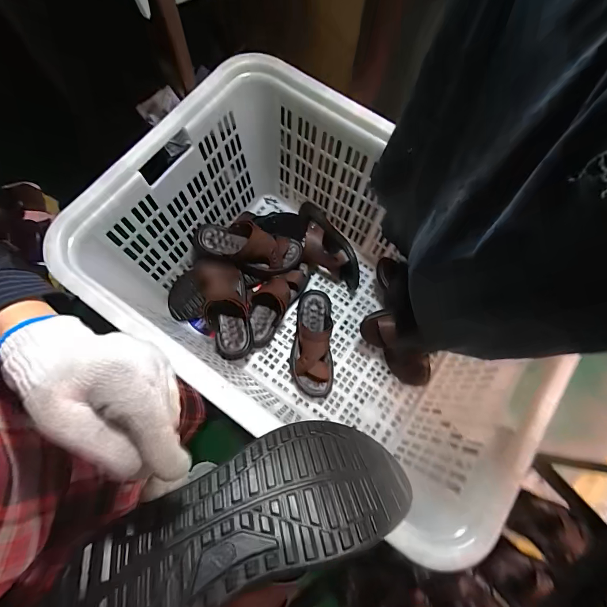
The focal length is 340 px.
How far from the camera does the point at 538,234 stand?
307 millimetres

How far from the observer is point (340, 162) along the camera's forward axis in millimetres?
794

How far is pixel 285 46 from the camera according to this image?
100.2 centimetres

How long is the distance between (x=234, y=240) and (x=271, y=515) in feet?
2.396

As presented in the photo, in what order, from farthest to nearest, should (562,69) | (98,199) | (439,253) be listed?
1. (98,199)
2. (439,253)
3. (562,69)

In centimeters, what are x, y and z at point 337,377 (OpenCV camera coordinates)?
(9.1, 19.9, 91.9)

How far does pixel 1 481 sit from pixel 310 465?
22.4 centimetres

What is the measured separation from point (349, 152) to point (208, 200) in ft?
1.222

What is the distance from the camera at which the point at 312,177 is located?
89.6 centimetres

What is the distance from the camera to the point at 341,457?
1.054 ft

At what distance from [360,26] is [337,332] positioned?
2.649ft

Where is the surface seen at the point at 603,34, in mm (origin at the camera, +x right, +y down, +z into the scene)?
(202, -182, 230)

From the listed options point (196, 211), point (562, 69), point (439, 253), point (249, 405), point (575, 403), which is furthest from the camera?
point (575, 403)

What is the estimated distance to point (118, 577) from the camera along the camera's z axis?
0.796ft

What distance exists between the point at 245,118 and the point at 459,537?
2.900 ft

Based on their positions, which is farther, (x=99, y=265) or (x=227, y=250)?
(x=227, y=250)

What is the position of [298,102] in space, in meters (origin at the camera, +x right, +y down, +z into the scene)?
(-0.012, -0.426, 0.722)

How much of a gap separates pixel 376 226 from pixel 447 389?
44.8 cm

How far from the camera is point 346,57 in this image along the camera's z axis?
1.058 meters

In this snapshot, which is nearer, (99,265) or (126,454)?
(126,454)

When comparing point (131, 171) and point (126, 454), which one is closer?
point (126, 454)

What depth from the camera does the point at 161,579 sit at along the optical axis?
0.796 feet

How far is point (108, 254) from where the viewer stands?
69.6 centimetres
